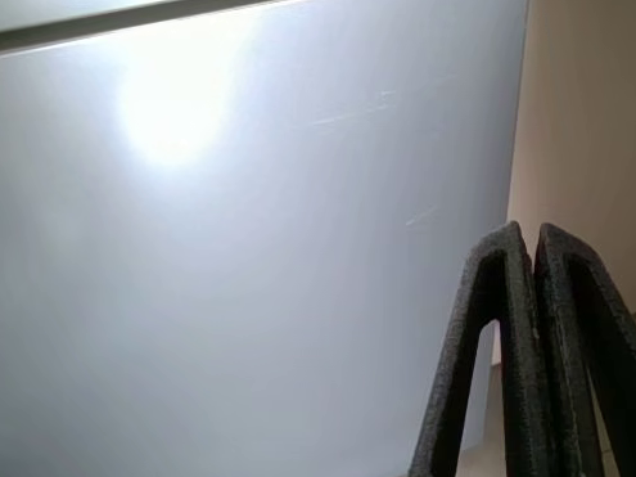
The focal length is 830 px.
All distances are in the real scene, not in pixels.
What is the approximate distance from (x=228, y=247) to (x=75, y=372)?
19.9cm

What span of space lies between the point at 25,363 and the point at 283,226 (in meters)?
0.273

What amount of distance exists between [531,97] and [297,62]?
0.342m

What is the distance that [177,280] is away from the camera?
32.97 inches

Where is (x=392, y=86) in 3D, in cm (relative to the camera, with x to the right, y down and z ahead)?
(7.1, -14.1, 78.0)

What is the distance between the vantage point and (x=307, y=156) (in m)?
0.798

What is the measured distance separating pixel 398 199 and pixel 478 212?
10.7cm

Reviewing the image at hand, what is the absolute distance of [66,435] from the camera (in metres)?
0.923

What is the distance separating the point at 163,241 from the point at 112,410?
224 millimetres

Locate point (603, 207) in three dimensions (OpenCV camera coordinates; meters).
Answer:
(0.395, -0.045, 1.119)

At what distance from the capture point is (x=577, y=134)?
1.018 m

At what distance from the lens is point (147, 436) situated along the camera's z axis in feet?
3.167

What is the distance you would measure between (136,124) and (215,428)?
16.42 inches

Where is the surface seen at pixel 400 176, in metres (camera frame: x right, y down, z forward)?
(0.085, -0.063, 0.851)

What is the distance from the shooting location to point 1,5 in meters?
0.637

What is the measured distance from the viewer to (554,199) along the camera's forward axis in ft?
3.527

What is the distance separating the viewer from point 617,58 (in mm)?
961

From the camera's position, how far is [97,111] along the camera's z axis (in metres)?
0.703
